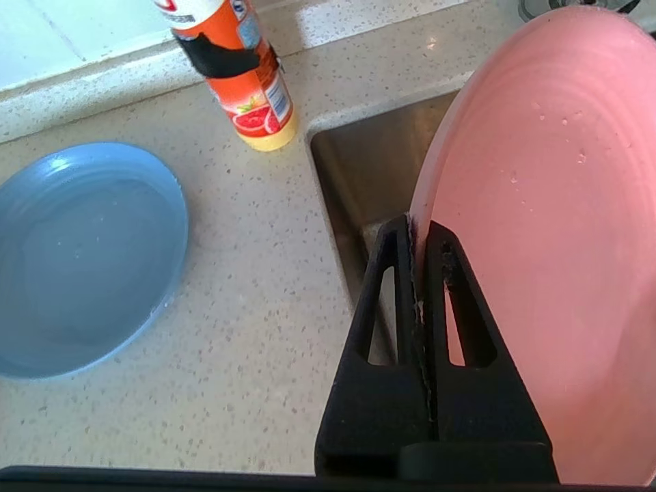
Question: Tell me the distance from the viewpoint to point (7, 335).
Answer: The camera is 14in from point (7, 335).

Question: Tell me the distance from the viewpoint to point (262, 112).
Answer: The camera is 14in from point (262, 112).

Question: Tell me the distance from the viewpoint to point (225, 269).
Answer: The camera is 14in from point (225, 269).

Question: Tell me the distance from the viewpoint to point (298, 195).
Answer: The camera is 14in from point (298, 195).

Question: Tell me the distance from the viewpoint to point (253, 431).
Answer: The camera is 12in from point (253, 431).

